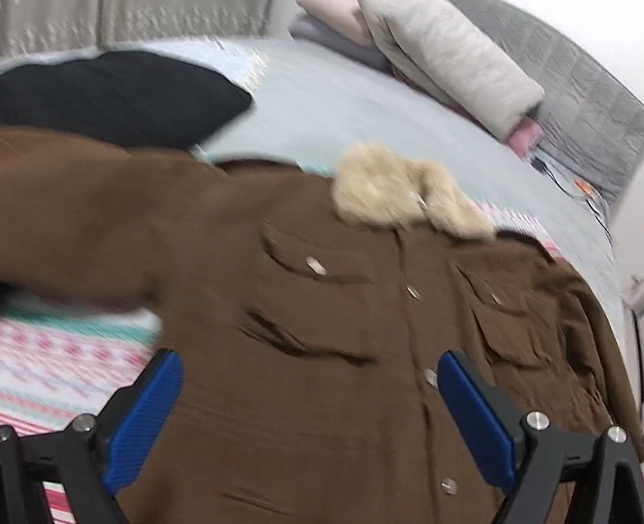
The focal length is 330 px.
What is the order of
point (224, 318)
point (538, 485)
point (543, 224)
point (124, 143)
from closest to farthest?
point (538, 485), point (224, 318), point (124, 143), point (543, 224)

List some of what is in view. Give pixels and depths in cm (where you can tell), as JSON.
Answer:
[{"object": "brown buttoned coat", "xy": [321, 355], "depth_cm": 28.1}, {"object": "black garment", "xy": [106, 92], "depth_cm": 36.5}, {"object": "grey headboard", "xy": [590, 103]}, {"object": "patterned blanket", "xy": [42, 365], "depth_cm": 19.1}, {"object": "cream fur collar", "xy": [402, 193], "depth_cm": 47.3}]

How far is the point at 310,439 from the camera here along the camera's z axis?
0.739 feet

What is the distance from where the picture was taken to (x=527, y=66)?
1196 mm

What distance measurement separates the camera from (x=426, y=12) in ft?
3.318

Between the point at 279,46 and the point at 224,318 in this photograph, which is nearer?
the point at 224,318

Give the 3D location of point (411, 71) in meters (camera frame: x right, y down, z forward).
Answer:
(0.391, -0.817, 1.208)

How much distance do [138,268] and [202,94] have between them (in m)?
0.380

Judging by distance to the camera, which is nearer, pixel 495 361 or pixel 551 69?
pixel 495 361

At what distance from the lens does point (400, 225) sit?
44.1 centimetres

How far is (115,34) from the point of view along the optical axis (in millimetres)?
1288

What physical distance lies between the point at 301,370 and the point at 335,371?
3.0 centimetres

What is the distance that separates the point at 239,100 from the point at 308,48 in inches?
38.10

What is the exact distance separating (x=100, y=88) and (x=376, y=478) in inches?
23.12

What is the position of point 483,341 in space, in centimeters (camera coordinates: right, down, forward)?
(19.7, 9.4, 35.7)

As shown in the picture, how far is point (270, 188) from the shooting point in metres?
0.406

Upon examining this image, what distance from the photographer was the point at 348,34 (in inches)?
49.01

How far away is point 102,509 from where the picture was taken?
0.040m
